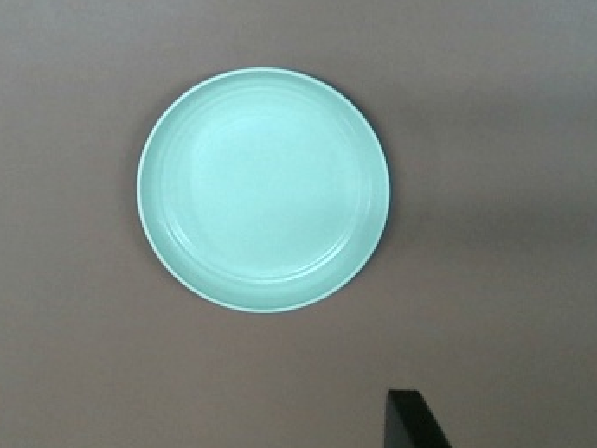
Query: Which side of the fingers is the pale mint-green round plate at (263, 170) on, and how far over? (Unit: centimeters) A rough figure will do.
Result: That's 4cm to the right.
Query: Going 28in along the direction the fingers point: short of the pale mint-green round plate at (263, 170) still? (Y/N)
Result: N
